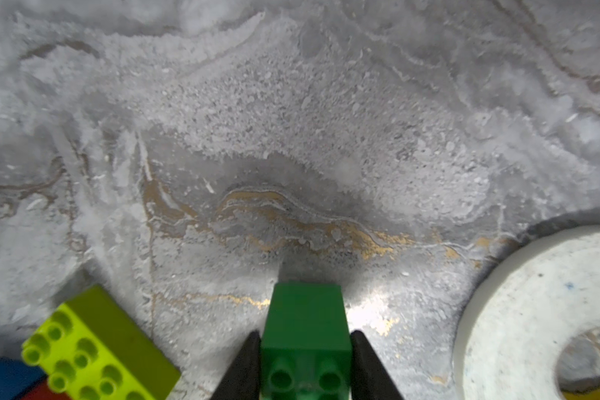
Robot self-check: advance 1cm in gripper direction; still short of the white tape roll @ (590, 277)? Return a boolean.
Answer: True
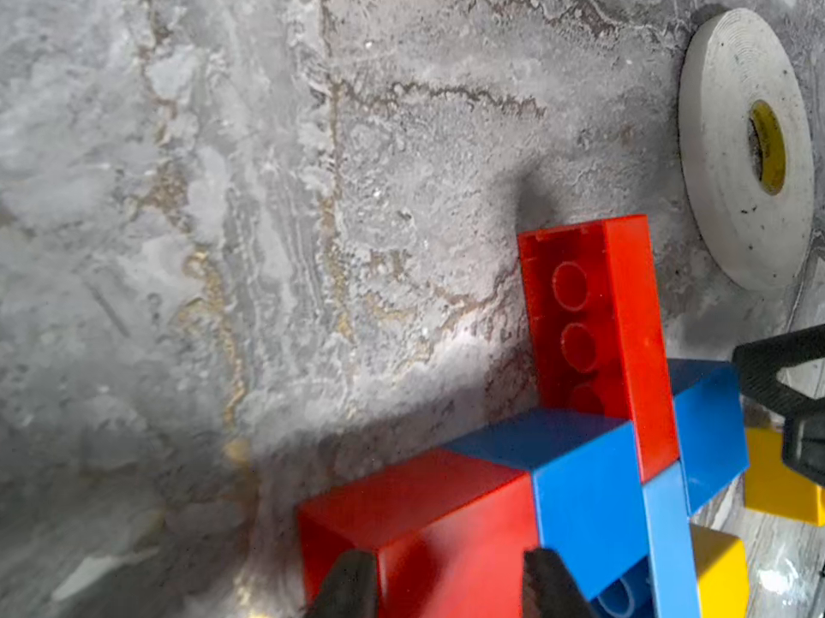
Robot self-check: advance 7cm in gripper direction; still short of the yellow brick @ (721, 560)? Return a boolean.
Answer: False
